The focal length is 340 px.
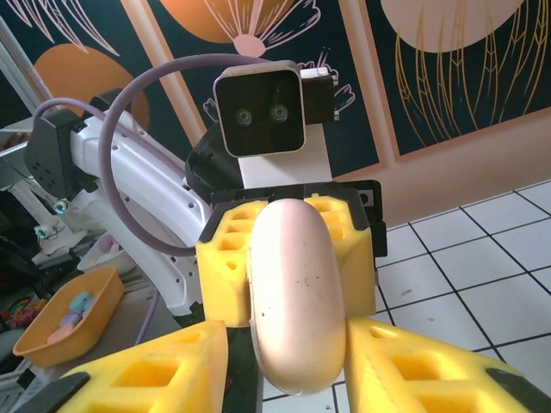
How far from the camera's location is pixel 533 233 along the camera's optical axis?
21.06 inches

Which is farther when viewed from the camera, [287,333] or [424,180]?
[424,180]

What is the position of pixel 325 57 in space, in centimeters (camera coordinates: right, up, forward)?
(9.1, 27.9, 61.7)

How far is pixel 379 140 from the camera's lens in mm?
683

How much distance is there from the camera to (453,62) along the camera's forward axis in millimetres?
617

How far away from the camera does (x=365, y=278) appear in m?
0.12

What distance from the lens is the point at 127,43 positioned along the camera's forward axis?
0.61 meters

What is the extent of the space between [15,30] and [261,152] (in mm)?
701

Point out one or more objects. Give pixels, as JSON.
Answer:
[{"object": "purple cable", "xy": [140, 79]}]

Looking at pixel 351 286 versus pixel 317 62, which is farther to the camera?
pixel 317 62

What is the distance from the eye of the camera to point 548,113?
2.140ft

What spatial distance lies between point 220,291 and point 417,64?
0.65 m

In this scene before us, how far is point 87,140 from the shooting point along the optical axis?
13.33 inches

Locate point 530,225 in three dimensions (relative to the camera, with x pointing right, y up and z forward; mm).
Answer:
(417, -26, 550)

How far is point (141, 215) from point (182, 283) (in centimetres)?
9.7

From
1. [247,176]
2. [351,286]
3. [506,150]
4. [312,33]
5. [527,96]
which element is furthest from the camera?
[506,150]

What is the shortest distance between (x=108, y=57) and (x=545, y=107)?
2.741 ft

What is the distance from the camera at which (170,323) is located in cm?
66.4
